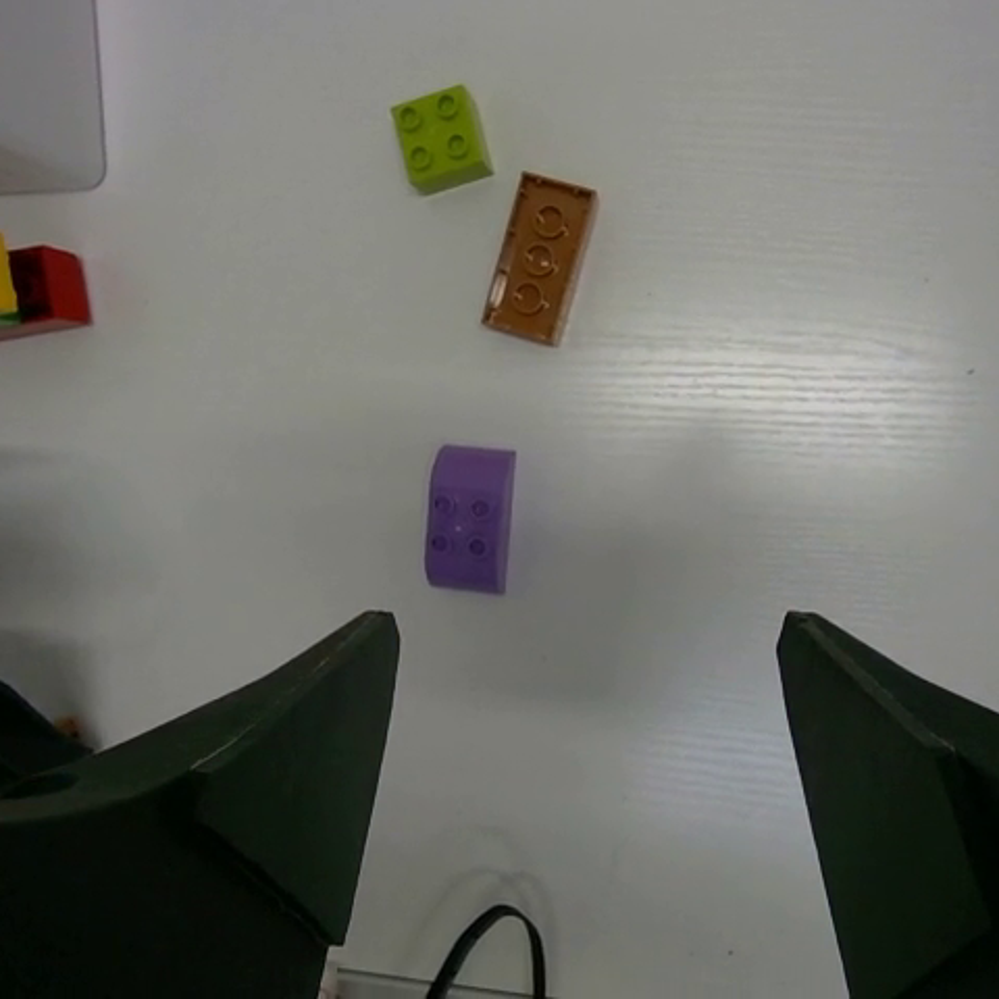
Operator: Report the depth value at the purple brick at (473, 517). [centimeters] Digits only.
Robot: 33.3
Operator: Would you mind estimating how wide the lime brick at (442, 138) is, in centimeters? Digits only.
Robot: 3.3
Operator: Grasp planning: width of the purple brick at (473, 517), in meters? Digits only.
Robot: 0.034
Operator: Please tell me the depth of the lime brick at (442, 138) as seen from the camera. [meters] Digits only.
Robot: 0.324
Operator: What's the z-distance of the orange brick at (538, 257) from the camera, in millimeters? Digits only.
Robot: 335
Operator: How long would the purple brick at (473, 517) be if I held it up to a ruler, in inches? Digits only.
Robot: 2.3
